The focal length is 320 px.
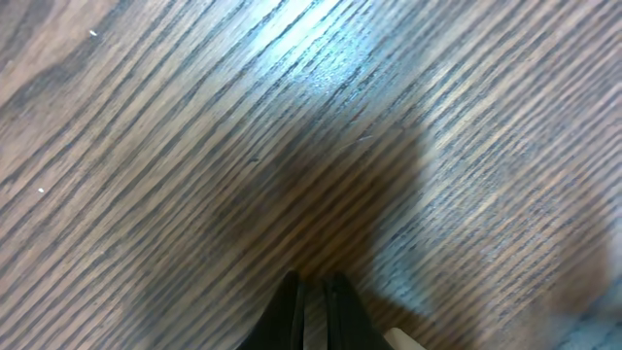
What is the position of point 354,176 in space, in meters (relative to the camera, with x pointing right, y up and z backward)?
(0.012, 0.000, -0.092)

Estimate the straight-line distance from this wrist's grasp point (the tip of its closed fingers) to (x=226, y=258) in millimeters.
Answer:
27

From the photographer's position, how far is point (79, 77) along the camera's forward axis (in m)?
0.089

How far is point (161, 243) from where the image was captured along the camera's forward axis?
0.097m

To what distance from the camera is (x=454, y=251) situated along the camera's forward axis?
0.095 meters

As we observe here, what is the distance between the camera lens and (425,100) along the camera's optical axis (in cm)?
8.8

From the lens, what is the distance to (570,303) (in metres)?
0.097

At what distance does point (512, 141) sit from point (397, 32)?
1.77 inches

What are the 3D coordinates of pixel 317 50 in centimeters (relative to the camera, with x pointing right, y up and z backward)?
(0.1, 3.5, -8.7)

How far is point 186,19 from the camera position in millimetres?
86

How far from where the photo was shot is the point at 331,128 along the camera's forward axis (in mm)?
90

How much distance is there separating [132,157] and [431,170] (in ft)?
0.288

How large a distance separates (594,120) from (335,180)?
0.075 m

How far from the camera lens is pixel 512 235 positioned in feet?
0.309

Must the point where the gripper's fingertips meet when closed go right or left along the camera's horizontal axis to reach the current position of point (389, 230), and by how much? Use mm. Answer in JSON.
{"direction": "right", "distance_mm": 24}

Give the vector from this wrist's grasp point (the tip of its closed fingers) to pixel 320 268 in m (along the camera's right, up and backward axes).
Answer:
(0.003, 0.005, -0.002)

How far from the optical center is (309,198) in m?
0.094

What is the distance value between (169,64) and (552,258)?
0.126 m

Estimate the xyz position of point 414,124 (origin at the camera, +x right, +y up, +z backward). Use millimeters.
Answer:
(29, 14, -89)

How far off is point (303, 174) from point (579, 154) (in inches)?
3.13

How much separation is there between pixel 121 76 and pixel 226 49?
31 mm
